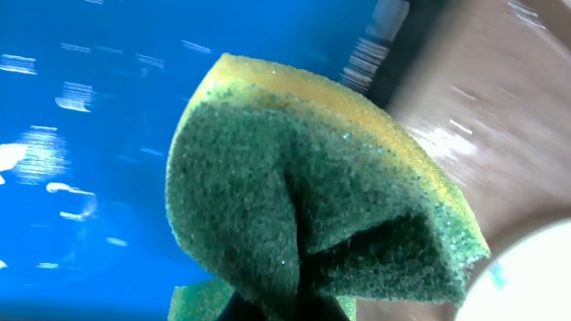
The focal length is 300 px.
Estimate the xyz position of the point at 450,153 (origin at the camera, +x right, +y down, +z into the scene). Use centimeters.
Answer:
(11.3, -0.5, 20.4)

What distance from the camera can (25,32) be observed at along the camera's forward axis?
0.12 metres

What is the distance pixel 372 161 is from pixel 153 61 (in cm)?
11.4

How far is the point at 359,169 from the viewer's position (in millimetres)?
61

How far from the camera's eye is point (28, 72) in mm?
123

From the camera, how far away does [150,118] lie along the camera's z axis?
0.465 ft

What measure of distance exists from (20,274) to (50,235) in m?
0.03

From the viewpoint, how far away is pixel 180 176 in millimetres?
61

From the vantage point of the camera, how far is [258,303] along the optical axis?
6.2 centimetres

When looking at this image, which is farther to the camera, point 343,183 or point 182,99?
point 182,99

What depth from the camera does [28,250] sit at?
154 millimetres

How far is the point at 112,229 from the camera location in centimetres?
16.0

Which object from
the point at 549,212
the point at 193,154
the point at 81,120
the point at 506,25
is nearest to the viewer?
the point at 193,154

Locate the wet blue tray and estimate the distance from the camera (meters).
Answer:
(83, 180), 0.146 meters

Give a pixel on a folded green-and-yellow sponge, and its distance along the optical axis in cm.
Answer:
[294, 171], 6.2 cm

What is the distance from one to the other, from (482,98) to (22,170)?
0.850 ft

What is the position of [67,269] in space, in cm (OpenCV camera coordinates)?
(-12.1, 6.0, 16.4)

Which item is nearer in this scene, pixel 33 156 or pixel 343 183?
pixel 343 183
